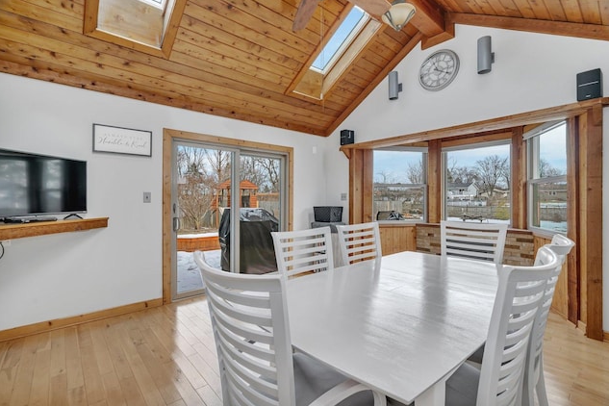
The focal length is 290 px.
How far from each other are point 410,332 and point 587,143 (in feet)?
9.24

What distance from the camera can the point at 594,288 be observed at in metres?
2.60

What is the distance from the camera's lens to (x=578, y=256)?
2.74 meters

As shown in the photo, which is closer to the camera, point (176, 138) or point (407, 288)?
point (407, 288)

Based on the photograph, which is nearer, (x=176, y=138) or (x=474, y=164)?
(x=176, y=138)

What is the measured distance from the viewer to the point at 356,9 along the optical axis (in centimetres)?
355

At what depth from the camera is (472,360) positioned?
1.47 metres

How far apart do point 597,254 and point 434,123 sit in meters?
2.10

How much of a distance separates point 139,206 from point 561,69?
452 cm

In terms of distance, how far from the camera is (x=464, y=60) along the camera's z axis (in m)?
3.49

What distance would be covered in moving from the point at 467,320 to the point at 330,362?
67 cm

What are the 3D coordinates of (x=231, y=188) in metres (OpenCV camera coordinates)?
(-1.02, -0.21, 4.06)

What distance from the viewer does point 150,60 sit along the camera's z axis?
2957 mm

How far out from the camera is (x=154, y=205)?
3.33 m

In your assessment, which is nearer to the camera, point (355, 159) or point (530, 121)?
point (530, 121)

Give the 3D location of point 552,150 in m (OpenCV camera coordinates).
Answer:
(2.90, -0.61, 3.39)

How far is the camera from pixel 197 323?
288 cm

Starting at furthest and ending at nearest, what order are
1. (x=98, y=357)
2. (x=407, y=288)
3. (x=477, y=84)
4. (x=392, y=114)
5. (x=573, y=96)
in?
1. (x=392, y=114)
2. (x=477, y=84)
3. (x=573, y=96)
4. (x=98, y=357)
5. (x=407, y=288)

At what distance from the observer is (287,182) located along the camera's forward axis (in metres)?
4.67

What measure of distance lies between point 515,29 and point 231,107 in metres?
3.37

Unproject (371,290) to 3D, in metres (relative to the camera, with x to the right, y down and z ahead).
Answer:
(0.38, 0.49, 1.62)

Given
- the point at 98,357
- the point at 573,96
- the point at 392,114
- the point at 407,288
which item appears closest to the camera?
the point at 407,288

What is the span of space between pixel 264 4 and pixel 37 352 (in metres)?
3.67
